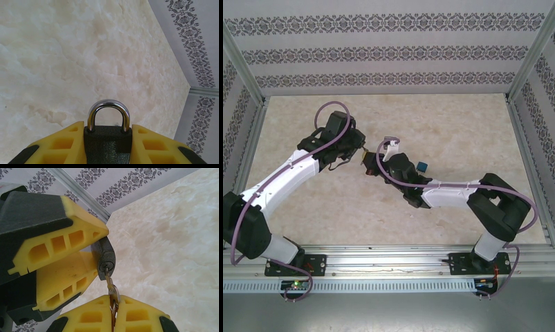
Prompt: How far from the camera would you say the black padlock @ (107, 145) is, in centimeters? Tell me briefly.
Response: Maybe 8.5 cm.

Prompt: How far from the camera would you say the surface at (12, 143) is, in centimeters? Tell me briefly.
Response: Maybe 21.9 cm.

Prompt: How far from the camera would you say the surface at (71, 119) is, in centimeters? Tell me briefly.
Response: Maybe 28.5 cm.

